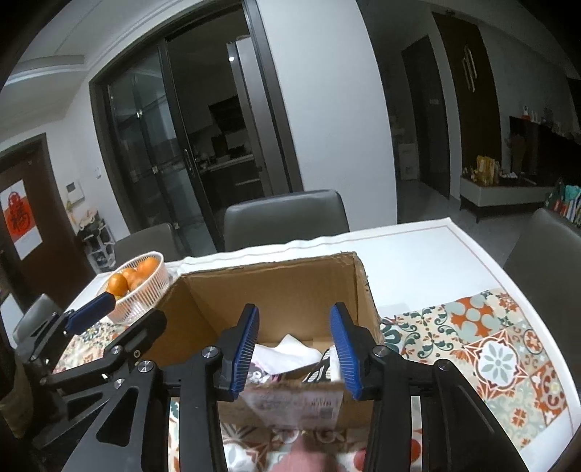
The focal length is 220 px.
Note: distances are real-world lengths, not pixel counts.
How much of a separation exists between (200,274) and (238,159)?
3.18 meters

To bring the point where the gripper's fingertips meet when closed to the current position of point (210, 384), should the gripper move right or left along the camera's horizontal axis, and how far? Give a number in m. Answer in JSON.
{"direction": "left", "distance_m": 0.029}

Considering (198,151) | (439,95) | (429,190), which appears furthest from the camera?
(198,151)

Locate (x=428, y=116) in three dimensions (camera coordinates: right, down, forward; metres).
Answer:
(1.753, -1.740, 2.135)

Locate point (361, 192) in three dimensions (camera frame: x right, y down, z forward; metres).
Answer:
(0.417, -0.351, 1.301)

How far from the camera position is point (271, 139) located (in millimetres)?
1307

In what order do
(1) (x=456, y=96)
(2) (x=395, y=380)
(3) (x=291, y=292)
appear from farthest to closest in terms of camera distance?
(1) (x=456, y=96)
(3) (x=291, y=292)
(2) (x=395, y=380)

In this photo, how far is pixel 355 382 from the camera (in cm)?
6.9

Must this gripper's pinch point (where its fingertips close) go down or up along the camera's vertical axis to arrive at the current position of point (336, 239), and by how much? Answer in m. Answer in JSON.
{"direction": "up", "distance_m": 0.064}

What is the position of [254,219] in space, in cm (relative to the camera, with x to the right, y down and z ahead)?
(-11.3, -8.9, 63.4)

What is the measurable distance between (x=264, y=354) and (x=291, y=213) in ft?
1.37

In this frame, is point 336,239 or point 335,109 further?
point 335,109

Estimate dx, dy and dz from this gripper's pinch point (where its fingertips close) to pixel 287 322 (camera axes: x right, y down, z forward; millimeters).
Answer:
(-9, 61, 162)

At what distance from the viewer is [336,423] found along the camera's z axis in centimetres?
16.9

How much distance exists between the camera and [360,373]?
0.229 ft

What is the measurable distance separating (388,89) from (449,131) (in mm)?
1320

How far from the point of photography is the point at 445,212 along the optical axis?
6.440ft

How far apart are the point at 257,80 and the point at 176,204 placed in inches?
43.38

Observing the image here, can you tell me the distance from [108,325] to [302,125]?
1.27m

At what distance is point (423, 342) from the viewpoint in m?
0.26

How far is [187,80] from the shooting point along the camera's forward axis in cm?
232.5

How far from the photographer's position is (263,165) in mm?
1491

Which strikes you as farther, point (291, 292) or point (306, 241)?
point (306, 241)

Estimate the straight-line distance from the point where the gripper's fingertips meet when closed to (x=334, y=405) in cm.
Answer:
8.1

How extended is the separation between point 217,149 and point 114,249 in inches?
120.70

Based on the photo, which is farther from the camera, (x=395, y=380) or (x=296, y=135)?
(x=296, y=135)

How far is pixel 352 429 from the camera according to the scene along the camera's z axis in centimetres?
18.6
